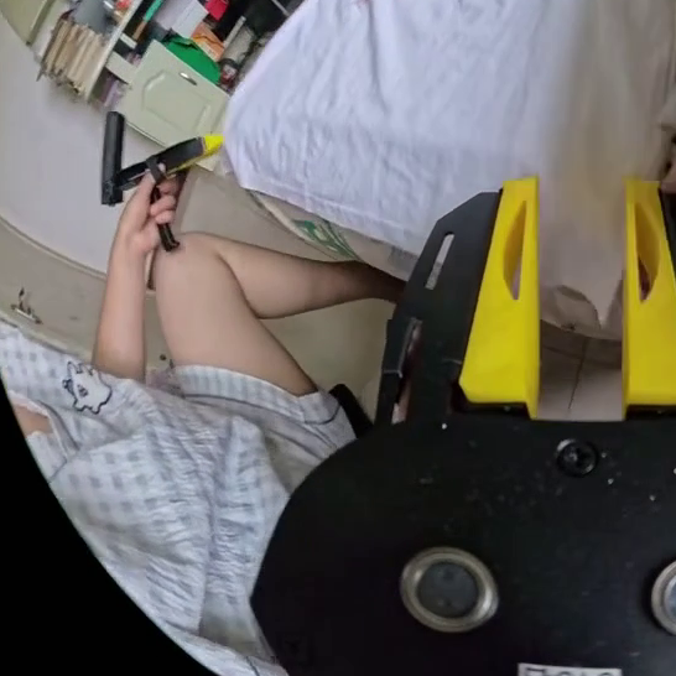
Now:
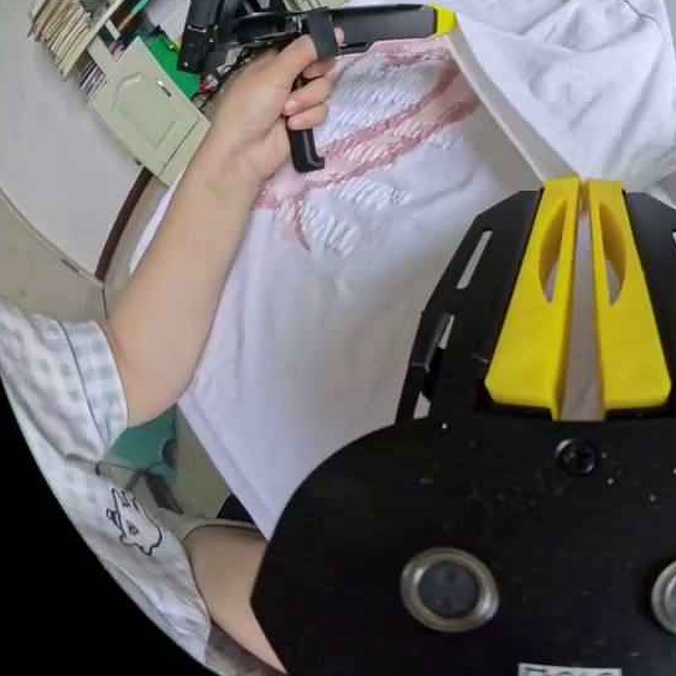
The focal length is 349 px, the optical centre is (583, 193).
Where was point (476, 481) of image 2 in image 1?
on the gripper
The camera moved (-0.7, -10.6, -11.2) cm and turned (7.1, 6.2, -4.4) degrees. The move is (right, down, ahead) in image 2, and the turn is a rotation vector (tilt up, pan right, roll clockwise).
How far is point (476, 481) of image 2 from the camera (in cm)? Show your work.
In image 1: it moves with the camera, so can't triangulate
Depth by eye ~ 4.1 cm
